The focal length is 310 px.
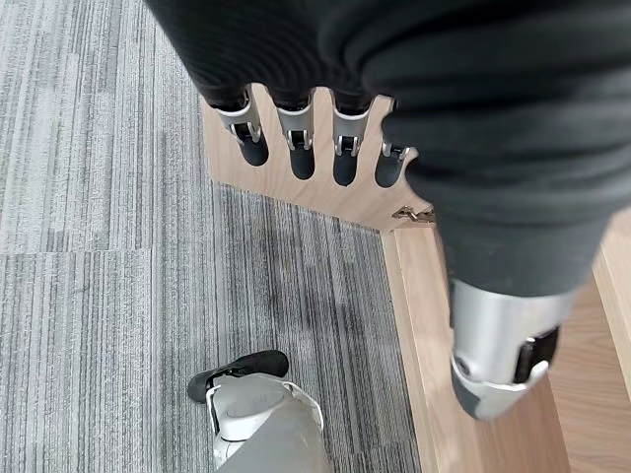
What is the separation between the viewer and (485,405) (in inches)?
3.45

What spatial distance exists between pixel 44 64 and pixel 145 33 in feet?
0.709

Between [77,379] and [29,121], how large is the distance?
19.46 inches

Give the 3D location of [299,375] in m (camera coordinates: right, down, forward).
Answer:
(-0.048, 0.245, 0.621)

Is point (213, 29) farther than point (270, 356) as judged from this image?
No

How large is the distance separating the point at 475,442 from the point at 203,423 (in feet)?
1.768

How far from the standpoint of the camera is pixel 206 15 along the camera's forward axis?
0.220 ft

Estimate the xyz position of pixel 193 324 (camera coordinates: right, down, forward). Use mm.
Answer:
(-245, 133, 582)

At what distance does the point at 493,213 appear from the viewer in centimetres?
6.1

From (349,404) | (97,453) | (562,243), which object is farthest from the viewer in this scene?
(349,404)

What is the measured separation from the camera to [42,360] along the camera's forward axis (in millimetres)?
498

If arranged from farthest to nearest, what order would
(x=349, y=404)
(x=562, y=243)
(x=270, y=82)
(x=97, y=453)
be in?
(x=349, y=404)
(x=97, y=453)
(x=270, y=82)
(x=562, y=243)

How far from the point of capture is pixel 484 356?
0.079 meters

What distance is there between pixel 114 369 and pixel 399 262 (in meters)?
0.584

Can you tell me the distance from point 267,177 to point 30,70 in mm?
537

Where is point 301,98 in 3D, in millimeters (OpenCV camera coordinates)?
(-8, -59, 116)

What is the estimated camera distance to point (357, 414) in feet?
2.101

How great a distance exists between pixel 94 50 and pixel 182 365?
691mm

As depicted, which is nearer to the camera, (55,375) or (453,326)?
(453,326)

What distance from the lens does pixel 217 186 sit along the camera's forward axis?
66.1 centimetres

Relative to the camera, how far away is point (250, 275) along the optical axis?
2.093 feet

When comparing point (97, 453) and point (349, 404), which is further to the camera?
point (349, 404)

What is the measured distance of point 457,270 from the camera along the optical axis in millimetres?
78
